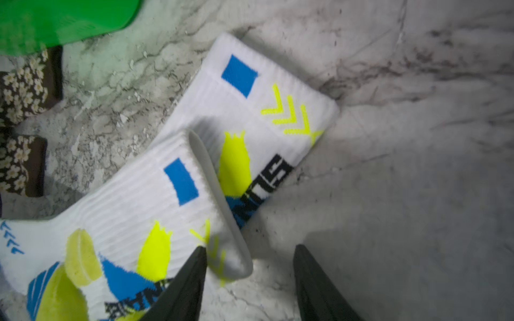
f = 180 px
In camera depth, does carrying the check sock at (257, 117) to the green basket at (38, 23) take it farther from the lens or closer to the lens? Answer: farther
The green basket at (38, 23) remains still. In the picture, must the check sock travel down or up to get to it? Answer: up
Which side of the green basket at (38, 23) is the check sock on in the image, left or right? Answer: right
